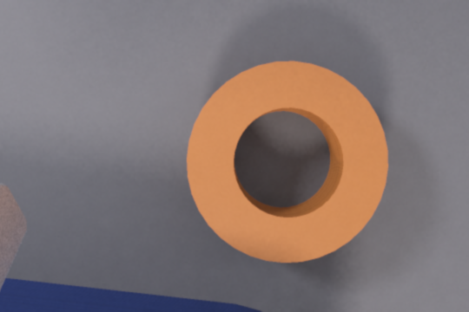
How far is the roll of tape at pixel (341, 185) from me, looking through this camera in centimetres? Answer in JSON.
Answer: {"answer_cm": 13.4}
How far apart sideways are the gripper tips and the roll of tape, and in what direction in centimetres? Answer in JSON. Count left as positive.
Answer: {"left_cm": -2.0}
How much approach distance remains between the fingertips and the spot at pixel (314, 232) in centimetres? Answer in JSON.
Answer: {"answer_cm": 2.5}
Is the spot at pixel (234, 212) beyond where the jaws end up after a 6 centimetres advance along their pointing direction? Answer in JSON.
Answer: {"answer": false}
Robot, how far are your fingertips from the spot at pixel (207, 57) in centimetres? Answer in JSON.
Answer: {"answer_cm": 7.6}
Within 5 centimetres, is the end effector aimed at the spot at pixel (234, 212)? Answer in JSON.
Answer: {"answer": true}
